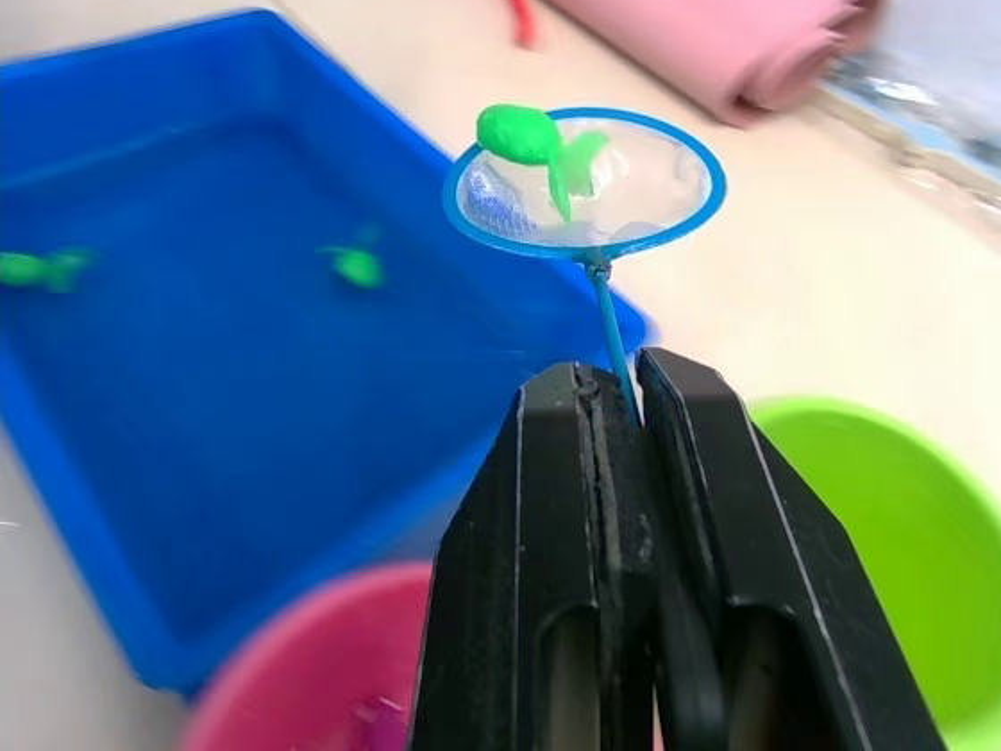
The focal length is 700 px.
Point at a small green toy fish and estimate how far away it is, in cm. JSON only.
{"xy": [513, 133], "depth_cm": 19.4}
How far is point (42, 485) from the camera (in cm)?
20.1
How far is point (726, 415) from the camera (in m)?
0.072
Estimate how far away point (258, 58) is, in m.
0.383
